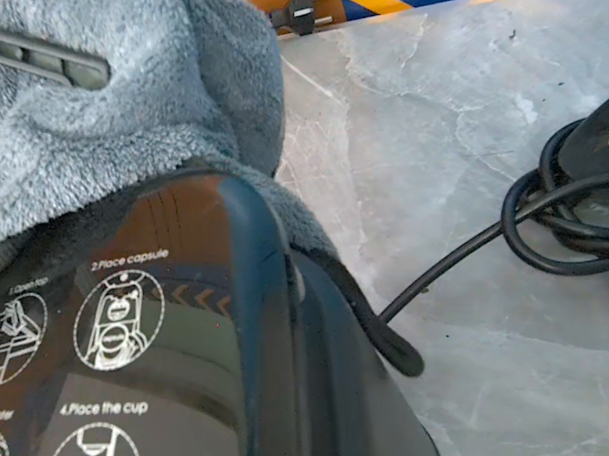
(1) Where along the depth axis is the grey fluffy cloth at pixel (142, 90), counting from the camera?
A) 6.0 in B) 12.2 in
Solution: A
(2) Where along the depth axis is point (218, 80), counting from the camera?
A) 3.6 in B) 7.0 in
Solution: B
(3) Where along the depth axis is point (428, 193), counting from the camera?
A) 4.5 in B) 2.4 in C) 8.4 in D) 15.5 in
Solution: D
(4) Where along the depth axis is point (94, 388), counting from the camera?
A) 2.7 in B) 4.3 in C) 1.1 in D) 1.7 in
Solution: B
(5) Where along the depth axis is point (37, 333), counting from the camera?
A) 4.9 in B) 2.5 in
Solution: A
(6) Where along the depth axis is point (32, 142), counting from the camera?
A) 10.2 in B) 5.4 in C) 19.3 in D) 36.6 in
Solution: B
